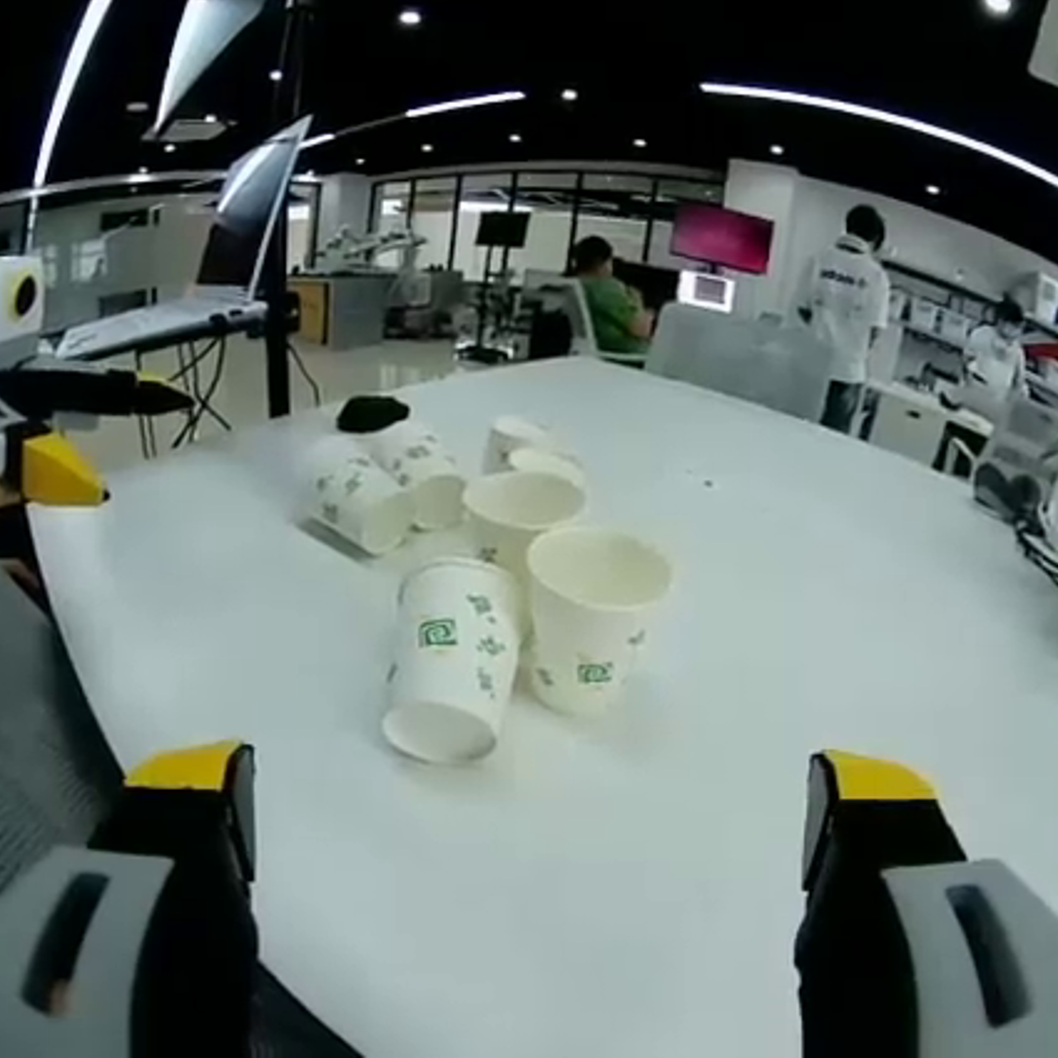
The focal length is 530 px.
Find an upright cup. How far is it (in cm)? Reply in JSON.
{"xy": [593, 608], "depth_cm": 22.8}
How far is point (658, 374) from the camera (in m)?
1.21
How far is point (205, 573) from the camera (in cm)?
33.2
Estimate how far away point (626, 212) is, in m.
4.97
